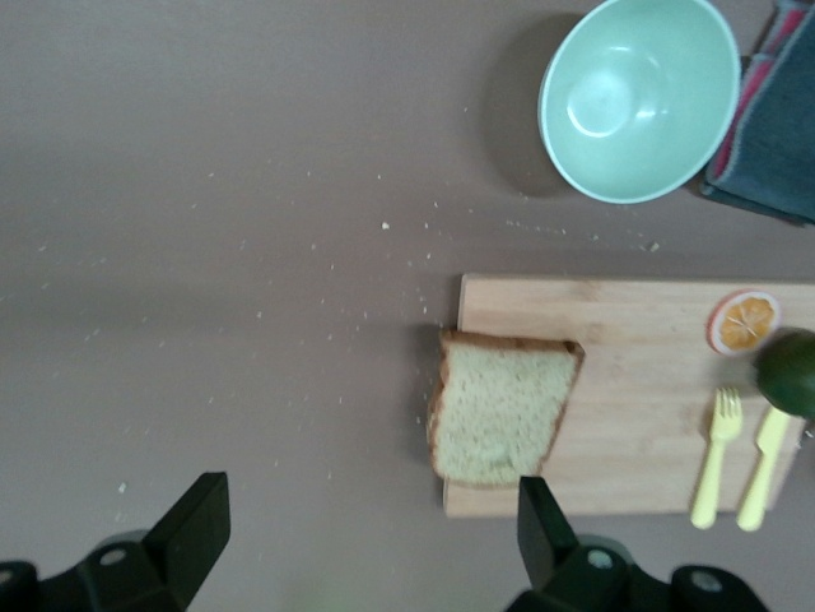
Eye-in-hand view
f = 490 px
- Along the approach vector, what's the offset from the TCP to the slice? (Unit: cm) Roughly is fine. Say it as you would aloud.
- twenty-three centimetres
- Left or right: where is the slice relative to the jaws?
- right
